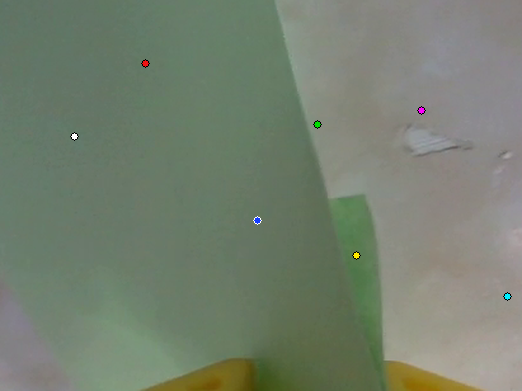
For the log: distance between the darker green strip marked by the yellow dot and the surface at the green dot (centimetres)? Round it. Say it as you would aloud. three centimetres
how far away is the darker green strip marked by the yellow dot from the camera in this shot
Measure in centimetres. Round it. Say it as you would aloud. ten centimetres
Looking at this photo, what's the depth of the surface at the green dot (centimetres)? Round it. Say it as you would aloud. ten centimetres
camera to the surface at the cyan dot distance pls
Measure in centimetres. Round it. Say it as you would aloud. ten centimetres
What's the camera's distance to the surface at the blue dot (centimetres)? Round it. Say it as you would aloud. ten centimetres
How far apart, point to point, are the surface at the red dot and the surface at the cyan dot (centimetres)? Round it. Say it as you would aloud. nine centimetres
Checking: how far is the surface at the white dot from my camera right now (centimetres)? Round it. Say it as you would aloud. eleven centimetres
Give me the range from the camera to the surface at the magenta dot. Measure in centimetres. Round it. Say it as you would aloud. nine centimetres
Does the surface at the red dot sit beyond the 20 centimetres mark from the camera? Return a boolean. false
